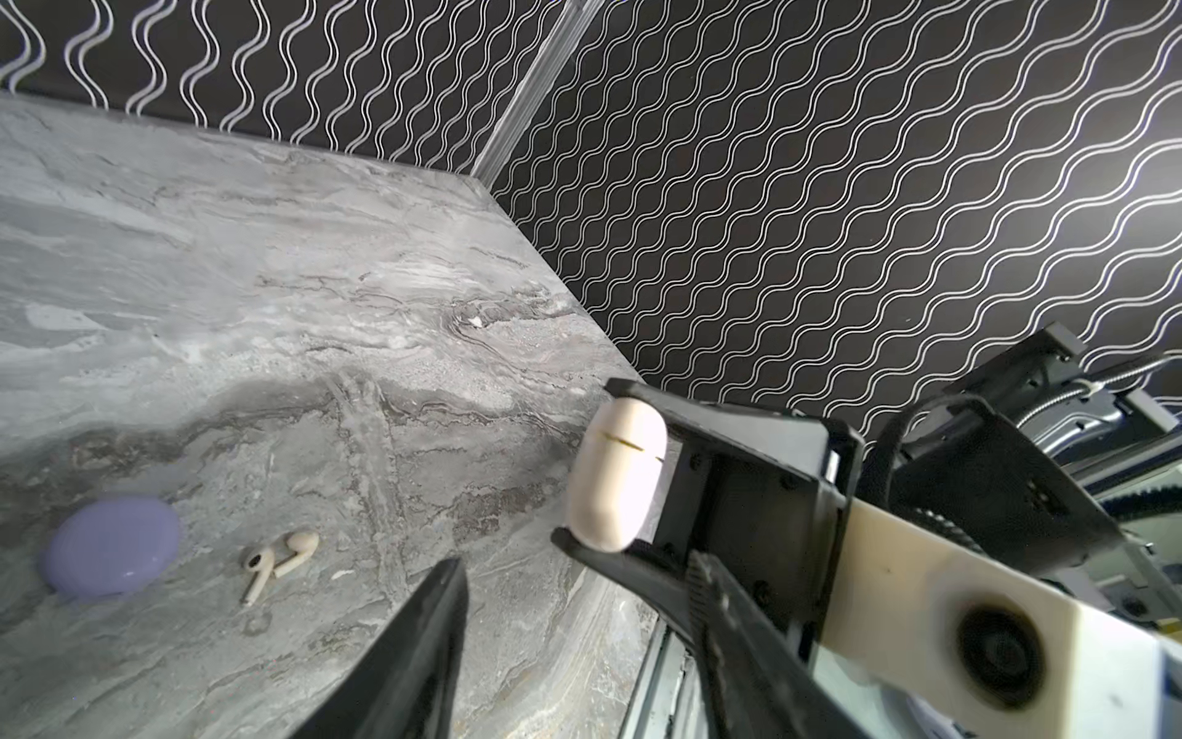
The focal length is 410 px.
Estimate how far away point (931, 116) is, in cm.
56.8
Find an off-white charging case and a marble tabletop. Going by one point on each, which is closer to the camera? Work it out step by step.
Off-white charging case: at (617, 473), depth ≈ 11.6 cm
Marble tabletop: at (256, 256), depth ≈ 40.7 cm
Depths: 11.6 < 40.7
Closer: off-white charging case
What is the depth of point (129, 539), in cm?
22.4
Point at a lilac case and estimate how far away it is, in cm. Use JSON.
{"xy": [111, 547], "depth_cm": 21.8}
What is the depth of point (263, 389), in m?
0.335
